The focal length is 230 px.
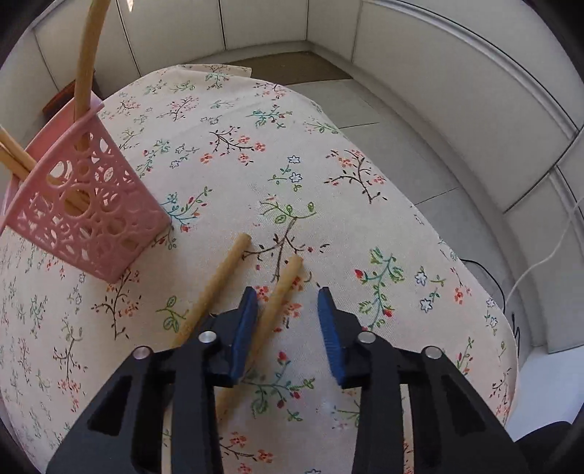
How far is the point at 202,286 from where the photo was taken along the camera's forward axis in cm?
12.3

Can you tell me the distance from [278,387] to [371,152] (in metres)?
0.56

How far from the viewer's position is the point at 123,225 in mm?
105

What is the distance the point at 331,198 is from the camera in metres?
0.15

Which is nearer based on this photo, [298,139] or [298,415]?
[298,415]

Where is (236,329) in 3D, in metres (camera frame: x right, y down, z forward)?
(-0.020, 0.034, 0.081)

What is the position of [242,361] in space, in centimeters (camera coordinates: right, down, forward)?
(-1.6, 4.3, 7.1)

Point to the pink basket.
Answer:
[84,212]

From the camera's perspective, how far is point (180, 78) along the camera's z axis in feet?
0.74

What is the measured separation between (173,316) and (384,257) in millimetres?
132

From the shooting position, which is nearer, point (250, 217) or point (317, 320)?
point (317, 320)

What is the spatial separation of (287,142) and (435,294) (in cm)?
15.8

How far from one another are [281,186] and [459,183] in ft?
2.02

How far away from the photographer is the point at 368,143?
0.54m

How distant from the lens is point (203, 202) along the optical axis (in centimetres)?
14.7

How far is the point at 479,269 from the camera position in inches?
15.29

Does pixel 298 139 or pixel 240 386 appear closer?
pixel 240 386

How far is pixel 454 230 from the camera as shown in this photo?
431 millimetres

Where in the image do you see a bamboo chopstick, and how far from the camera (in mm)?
(283, 288), 120 mm

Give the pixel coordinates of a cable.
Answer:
(540, 263)
